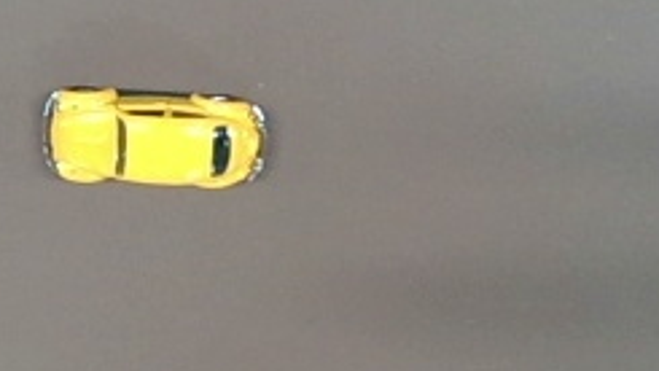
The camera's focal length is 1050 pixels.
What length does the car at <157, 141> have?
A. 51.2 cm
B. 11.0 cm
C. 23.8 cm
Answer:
B
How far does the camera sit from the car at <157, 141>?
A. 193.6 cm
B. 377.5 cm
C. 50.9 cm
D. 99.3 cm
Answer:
C
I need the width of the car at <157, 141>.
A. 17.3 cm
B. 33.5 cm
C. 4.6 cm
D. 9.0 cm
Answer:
C
